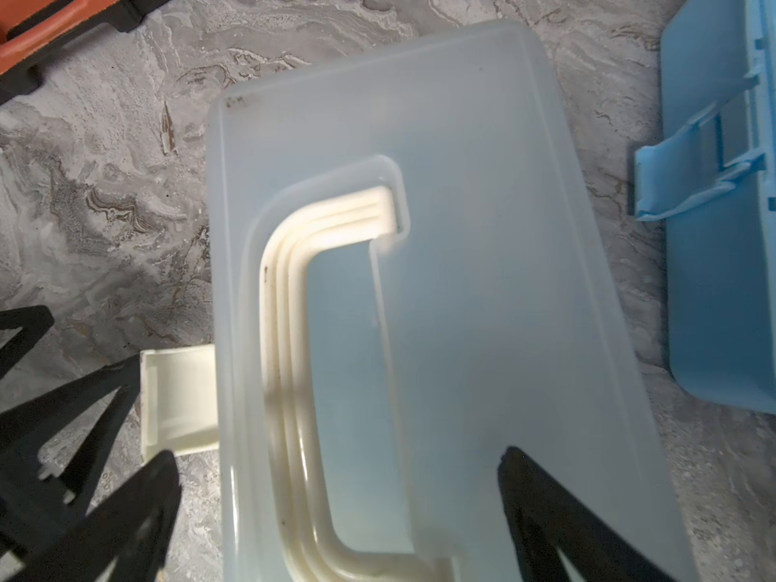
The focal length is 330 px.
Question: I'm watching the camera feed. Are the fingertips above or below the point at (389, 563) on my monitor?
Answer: above

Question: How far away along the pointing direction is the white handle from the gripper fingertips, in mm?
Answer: 56 mm

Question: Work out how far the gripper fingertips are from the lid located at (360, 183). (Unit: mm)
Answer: 92 mm

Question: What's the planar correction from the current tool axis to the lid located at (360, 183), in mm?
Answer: right 5 mm / up 65 mm

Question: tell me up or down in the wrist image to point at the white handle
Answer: up

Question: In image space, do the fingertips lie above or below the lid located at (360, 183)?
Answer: below

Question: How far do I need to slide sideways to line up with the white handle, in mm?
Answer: right 2 mm

